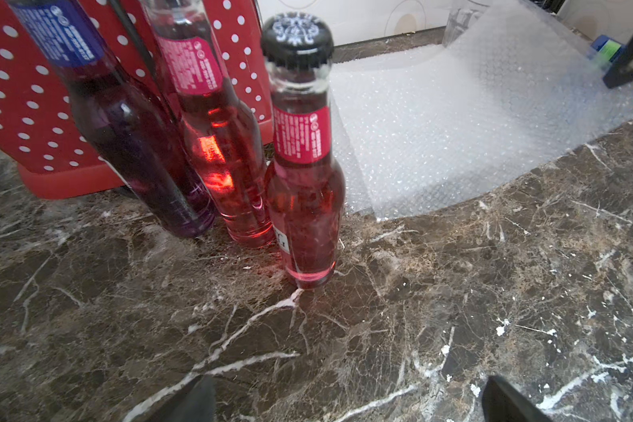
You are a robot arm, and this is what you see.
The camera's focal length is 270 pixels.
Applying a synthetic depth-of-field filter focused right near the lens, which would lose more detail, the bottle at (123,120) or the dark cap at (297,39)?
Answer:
the bottle
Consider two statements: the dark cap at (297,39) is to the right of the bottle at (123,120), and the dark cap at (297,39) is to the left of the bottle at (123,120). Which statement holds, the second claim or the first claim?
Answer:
the first claim
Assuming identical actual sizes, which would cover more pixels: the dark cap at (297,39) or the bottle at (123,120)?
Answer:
the dark cap
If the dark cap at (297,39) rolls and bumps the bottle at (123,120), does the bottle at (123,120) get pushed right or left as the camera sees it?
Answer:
left
